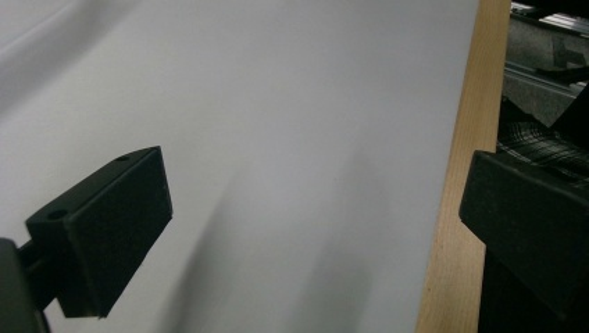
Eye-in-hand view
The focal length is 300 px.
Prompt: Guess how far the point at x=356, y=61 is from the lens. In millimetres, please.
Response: 182 millimetres

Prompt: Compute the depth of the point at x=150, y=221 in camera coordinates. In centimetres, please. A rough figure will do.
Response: 8 centimetres

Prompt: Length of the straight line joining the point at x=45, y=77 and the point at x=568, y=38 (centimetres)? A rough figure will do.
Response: 192 centimetres

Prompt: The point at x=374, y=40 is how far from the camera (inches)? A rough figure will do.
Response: 8 inches

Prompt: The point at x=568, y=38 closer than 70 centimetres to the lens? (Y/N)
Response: N

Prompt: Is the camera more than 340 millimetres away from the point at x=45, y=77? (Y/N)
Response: N

